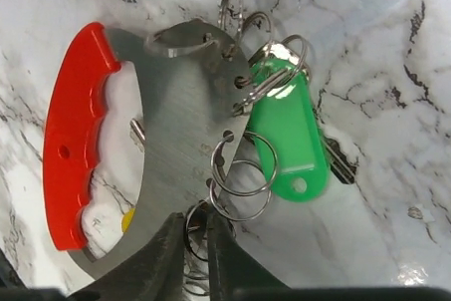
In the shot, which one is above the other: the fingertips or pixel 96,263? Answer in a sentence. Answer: In the shot, the fingertips are above pixel 96,263.
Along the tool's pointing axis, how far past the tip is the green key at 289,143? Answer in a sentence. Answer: The remaining forward travel before the fingers are even with the green key at 289,143 is 0.9 cm.
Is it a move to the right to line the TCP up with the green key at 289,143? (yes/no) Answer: Yes.
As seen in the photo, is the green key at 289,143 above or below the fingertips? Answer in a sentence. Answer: In the photo, the green key at 289,143 is above the fingertips.
